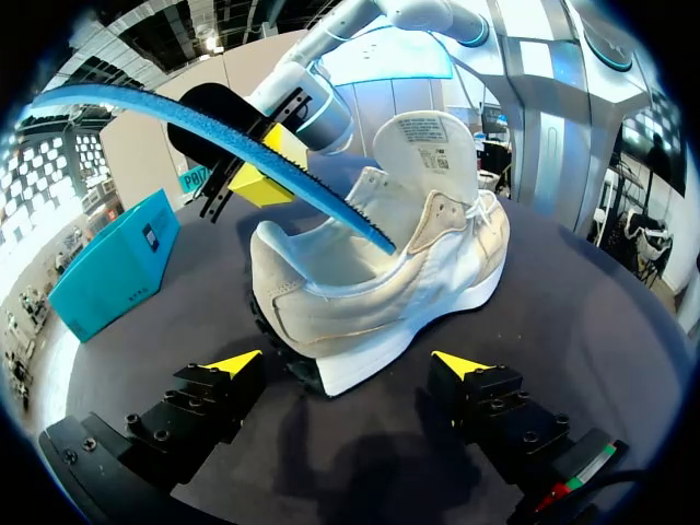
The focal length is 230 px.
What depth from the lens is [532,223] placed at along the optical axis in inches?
11.22

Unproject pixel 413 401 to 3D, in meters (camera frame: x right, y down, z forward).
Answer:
(0.048, 0.097, 0.143)

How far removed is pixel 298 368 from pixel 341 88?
89.17 inches

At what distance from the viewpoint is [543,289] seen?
189mm

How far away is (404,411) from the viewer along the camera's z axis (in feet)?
0.454

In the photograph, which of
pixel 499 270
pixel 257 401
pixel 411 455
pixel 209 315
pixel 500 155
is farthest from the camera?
pixel 500 155

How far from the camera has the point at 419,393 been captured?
14.7 centimetres

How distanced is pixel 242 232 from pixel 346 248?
31.1 cm

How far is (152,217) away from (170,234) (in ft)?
0.318

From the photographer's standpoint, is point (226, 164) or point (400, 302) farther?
point (226, 164)

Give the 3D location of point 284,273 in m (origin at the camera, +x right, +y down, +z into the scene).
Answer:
(-0.033, 0.003, 0.117)

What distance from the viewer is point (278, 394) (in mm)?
163

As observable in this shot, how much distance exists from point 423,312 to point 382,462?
0.113 m

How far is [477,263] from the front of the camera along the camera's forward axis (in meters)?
0.173

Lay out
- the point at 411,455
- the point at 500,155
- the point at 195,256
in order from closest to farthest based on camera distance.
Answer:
the point at 411,455 → the point at 195,256 → the point at 500,155

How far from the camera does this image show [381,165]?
0.557 feet

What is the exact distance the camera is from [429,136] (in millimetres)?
137

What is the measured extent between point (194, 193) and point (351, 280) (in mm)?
1723

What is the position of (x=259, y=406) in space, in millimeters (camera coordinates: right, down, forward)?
(-72, 113, 154)

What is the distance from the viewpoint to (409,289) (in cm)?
13.4

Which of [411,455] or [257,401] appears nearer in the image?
[411,455]

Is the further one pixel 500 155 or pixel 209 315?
pixel 500 155

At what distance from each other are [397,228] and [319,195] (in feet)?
0.458
